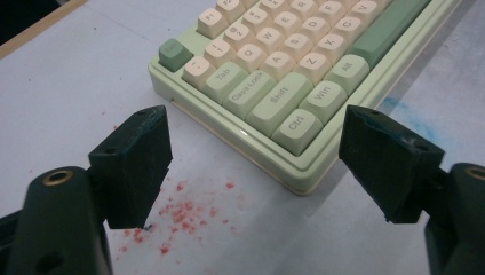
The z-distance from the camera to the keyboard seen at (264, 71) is 15.2cm.
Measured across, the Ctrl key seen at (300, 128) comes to 2.2cm.
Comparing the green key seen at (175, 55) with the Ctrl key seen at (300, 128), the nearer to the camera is the Ctrl key.
